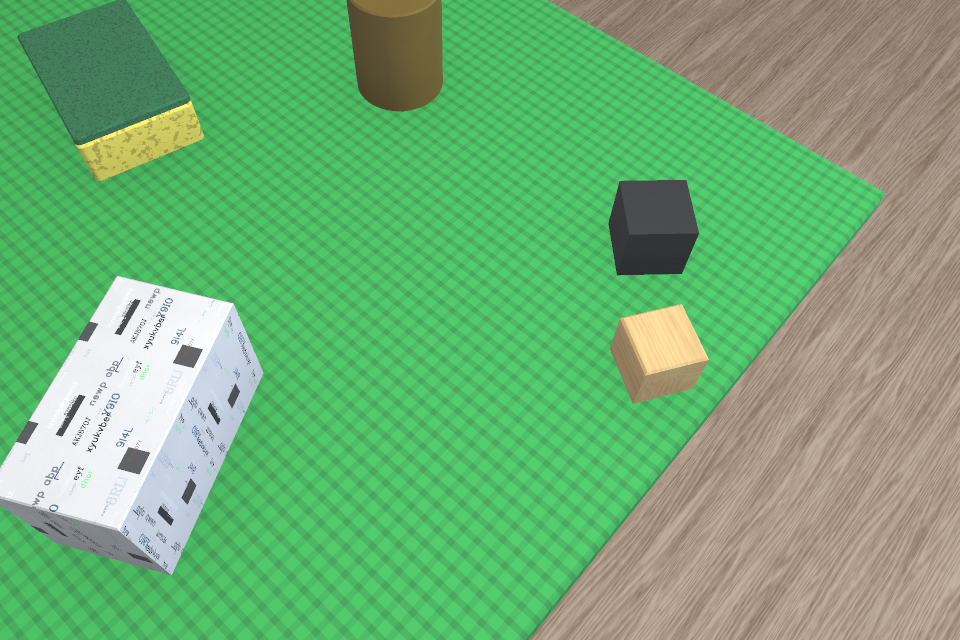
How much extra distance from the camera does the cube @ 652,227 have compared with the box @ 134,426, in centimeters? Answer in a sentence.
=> The cube @ 652,227 is farther by 10.8 cm.
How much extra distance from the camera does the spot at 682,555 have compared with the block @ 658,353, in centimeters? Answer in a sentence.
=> The spot at 682,555 is farther by 74.3 cm.
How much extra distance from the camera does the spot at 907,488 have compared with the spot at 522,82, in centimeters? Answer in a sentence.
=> The spot at 907,488 is farther by 64.9 cm.
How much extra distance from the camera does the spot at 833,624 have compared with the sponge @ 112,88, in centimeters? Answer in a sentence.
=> The spot at 833,624 is farther by 61.1 cm.
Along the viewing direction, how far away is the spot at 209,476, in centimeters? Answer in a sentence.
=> That's 40.3 cm.
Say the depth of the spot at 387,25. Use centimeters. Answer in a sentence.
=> It's about 49.4 cm away.
